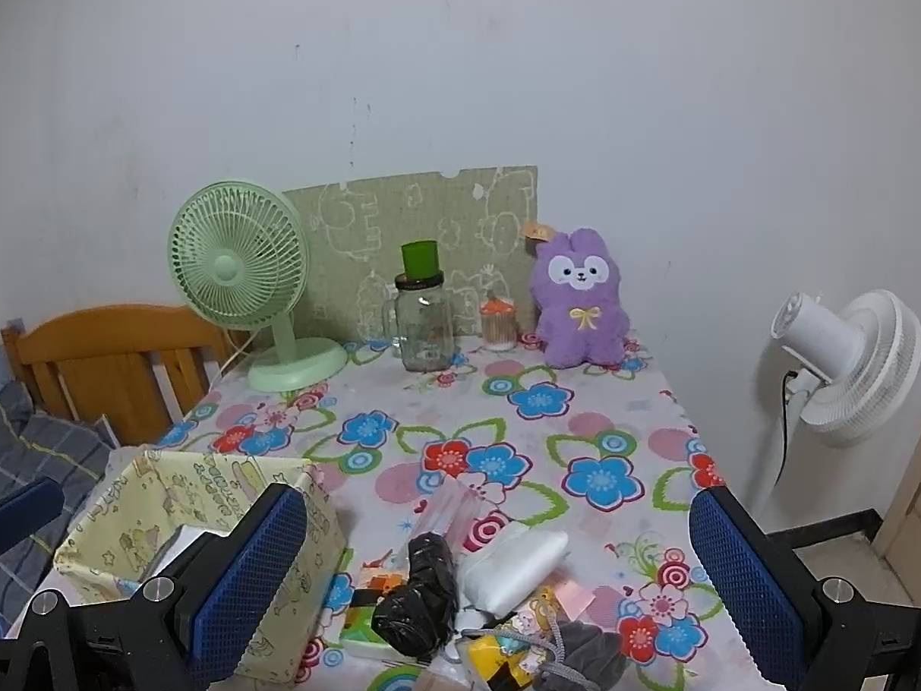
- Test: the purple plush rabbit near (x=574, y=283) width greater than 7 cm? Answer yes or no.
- Yes.
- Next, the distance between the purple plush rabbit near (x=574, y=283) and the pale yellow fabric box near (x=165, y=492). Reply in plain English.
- Close to 58.3 cm.
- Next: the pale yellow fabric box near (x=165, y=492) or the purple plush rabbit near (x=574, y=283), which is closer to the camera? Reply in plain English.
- It's the pale yellow fabric box.
